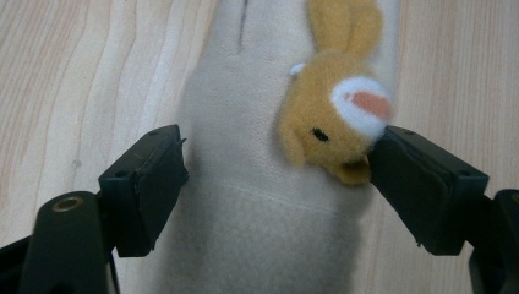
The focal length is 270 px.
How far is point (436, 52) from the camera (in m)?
0.15
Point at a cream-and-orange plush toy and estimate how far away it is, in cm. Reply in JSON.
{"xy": [336, 110], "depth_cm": 8.1}
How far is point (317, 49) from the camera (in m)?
0.10
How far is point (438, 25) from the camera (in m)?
0.15
